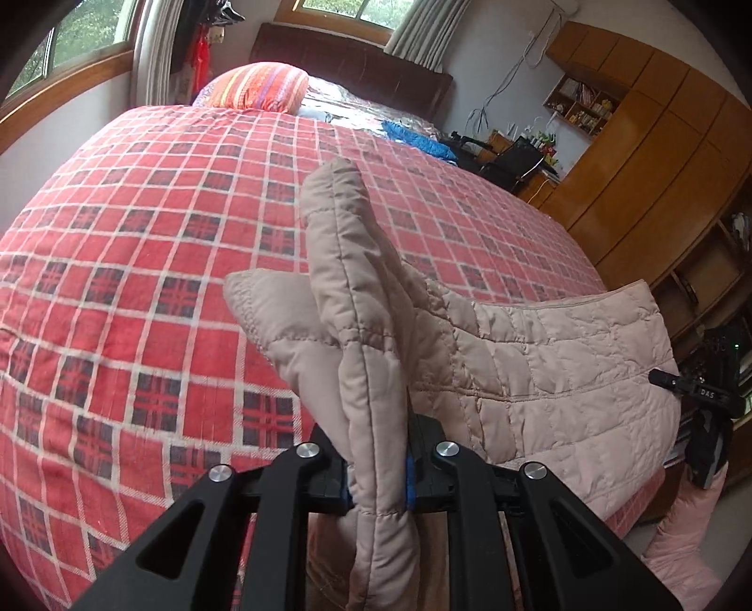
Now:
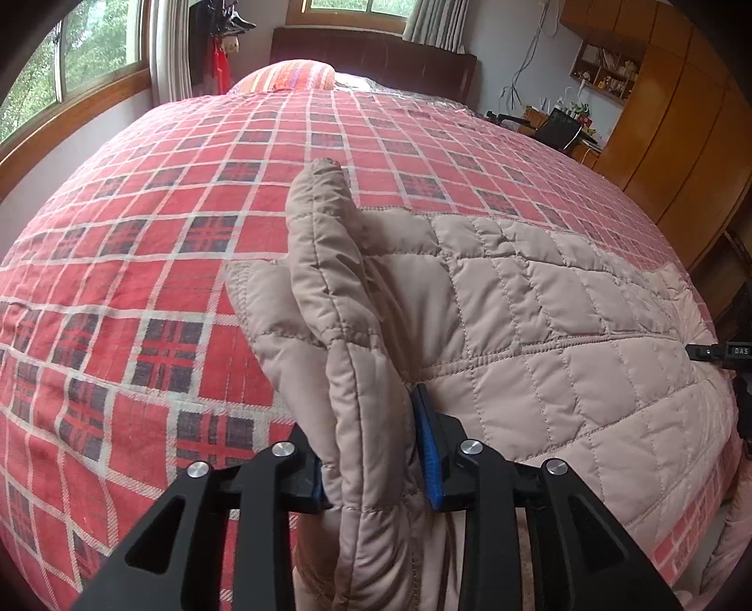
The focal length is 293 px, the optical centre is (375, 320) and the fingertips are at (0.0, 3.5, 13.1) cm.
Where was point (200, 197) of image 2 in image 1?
[169, 253]
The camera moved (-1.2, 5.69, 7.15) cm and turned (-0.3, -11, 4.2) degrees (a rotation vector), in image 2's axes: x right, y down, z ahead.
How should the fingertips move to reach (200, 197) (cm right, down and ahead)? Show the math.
Match in image 1: (169, 253)
Lens distortion: too large to triangulate
Depth: about 22.2 cm
Right of the camera: about -16.5 cm
Down from the camera: about -11.6 cm
From the fingertips = (right, down, depth) - fingertips = (-16.5, -11.6, 22.2) - (0.0, 3.5, 13.1) = (-16.5, -15.1, 9.1) cm
Would closing now pinch that exact spot? no
